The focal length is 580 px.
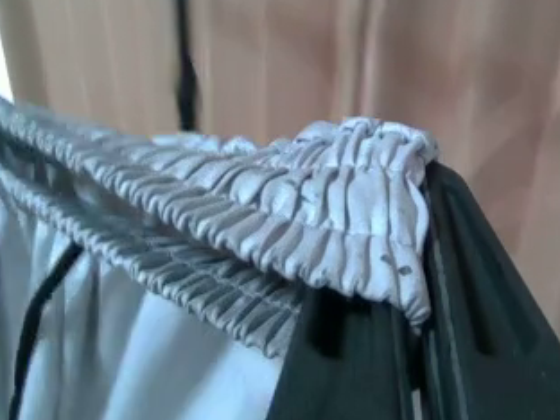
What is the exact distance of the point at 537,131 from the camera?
0.75 meters

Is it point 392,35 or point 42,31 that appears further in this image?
point 42,31

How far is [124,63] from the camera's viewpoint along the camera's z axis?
4.141 ft

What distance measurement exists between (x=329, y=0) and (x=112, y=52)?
0.58 m

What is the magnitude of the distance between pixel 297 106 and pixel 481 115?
1.103ft

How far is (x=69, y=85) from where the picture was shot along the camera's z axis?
1.44 m

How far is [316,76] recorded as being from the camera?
953mm

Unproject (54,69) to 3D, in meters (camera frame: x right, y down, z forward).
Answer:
(-0.527, -0.333, 1.450)

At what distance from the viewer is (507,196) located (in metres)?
0.81

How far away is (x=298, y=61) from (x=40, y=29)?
759 mm

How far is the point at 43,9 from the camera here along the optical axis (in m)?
1.38

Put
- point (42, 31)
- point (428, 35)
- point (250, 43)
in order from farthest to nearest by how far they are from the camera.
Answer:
1. point (42, 31)
2. point (250, 43)
3. point (428, 35)

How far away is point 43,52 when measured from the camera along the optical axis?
4.770ft

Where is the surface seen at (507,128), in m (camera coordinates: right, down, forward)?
(0.313, -0.112, 0.773)

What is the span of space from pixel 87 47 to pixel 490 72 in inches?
36.12

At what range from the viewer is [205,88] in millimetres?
1133

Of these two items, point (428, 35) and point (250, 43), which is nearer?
point (428, 35)

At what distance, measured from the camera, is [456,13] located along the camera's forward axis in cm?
76.1

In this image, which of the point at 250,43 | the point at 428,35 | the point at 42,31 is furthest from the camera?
the point at 42,31

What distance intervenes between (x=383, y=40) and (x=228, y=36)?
306 mm

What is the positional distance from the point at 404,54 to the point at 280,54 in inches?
9.26

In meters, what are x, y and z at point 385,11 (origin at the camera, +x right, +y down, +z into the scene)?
(0.153, -0.289, 0.836)

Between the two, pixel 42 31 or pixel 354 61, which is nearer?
pixel 354 61
